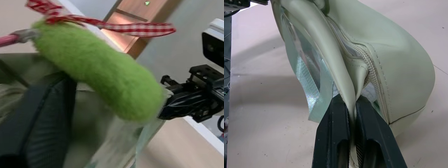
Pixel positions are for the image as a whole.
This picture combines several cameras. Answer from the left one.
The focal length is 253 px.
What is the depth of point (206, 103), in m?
0.291
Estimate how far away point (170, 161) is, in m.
0.456
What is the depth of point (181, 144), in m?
0.547
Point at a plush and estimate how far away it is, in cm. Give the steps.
Location: (101, 69)
Opposite edges: (83, 83), (112, 47)
Apparent size = sqrt((112 - 83)**2 + (83 - 47)**2) = 46 px
Real size ~ 1.6 cm
Distance from the camera = focal length * real size / apparent size = 253 * 1.6 / 46 = 8.8 cm
